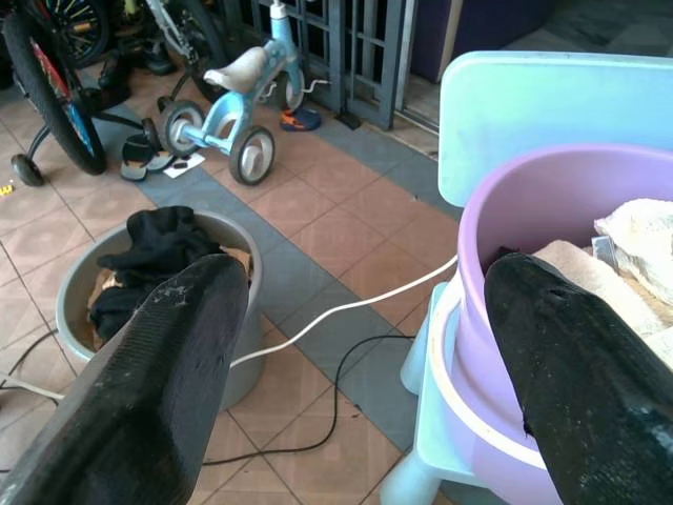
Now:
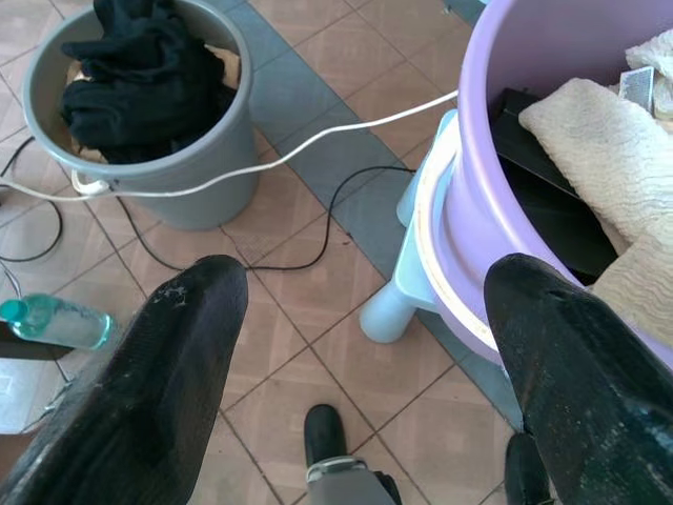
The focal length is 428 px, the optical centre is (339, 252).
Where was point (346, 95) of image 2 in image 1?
[339, 274]
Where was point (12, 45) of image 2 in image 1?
[37, 257]
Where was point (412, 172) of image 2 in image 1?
[410, 337]
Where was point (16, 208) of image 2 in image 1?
[16, 411]
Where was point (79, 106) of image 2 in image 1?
[110, 310]
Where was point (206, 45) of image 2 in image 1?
[221, 247]
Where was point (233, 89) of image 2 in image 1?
[246, 281]
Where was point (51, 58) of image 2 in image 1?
[86, 269]
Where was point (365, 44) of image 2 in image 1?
[351, 230]
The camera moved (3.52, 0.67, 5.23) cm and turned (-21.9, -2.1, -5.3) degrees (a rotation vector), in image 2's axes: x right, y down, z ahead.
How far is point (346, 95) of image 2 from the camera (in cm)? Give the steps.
Match in image 1: (339, 274)
Lens distortion: small
Corrected for the turn = (339, 274) rotated by (21.9, 2.1, 5.3) degrees = (361, 106)
Disparity in x = 361 - 346 = 15 px
Pixels from centre = 361 - 339 = 22 px
Depth = (focal length * move right - pixels from centre * move ahead) / disparity = (428 * 3.52 - 22 * 5.23) / 15 = (1506.56 - 115.06) / 15 = 1391.5 / 15 = 92.8 cm
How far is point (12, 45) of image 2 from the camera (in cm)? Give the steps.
Match in image 1: (37, 257)
Lens distortion: small
Corrected for the turn = (37, 257) rotated by (21.9, 2.1, 5.3) degrees = (44, 58)
Disparity in x = 44 - 12 = 32 px
Pixels from centre = 44 - 339 = -295 px
Depth = (focal length * move right - pixels from centre * move ahead) / disparity = (428 * 3.52 - (-295) * 5.23) / 32 = (1506.56 - (-1542.85)) / 32 = 3049.41 / 32 = 95.3 cm
